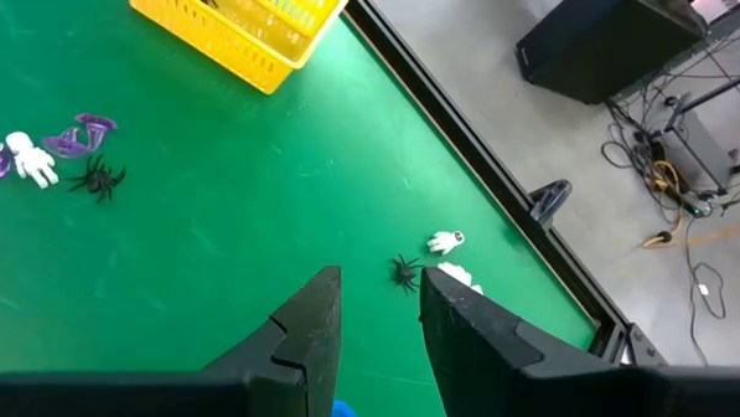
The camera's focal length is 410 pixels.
end effector tip to the black spider at pixel (97,179) distance:
23 centimeters
